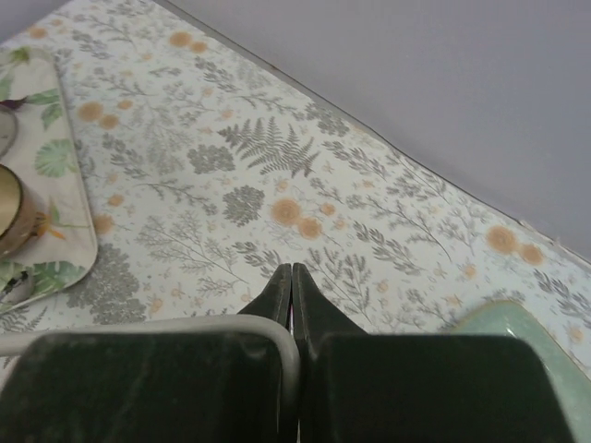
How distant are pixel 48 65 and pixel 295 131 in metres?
0.44

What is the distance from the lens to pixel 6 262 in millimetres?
463

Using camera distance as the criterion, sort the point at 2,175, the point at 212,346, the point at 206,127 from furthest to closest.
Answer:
the point at 206,127
the point at 2,175
the point at 212,346

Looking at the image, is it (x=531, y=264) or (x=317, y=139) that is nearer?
(x=531, y=264)

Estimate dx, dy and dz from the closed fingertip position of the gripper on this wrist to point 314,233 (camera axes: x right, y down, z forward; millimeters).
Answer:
(26, -8, 337)

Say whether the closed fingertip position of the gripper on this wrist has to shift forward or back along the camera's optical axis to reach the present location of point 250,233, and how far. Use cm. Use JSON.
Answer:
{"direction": "forward", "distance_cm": 33.7}

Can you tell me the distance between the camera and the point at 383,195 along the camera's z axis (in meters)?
0.51

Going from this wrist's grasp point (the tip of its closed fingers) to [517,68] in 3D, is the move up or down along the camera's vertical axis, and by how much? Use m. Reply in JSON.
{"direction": "up", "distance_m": 0.179}

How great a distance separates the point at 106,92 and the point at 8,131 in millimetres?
152

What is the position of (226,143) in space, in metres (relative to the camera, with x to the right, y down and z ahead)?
(-0.104, -0.123, 0.545)

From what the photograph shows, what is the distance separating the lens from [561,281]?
0.46 metres

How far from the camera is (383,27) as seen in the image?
43.6 centimetres

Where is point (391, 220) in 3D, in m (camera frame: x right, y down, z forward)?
(0.131, -0.007, 0.494)

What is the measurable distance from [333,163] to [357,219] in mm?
94

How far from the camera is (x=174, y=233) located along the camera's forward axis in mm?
486

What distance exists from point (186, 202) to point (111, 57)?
326mm

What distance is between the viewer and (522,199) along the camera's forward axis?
479 mm

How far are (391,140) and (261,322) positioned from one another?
512 mm

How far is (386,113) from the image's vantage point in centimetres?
53.4

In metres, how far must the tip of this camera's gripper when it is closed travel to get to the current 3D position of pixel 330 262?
0.33

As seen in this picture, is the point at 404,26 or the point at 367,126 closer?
the point at 404,26

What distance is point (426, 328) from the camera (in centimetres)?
43.6

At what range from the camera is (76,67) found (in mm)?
608

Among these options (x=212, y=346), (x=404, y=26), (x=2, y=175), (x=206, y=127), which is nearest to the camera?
(x=212, y=346)

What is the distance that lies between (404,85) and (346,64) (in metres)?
0.09

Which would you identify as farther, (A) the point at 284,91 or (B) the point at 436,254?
(A) the point at 284,91

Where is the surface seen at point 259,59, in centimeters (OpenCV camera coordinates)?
(-6.4, -28.6, 62.3)
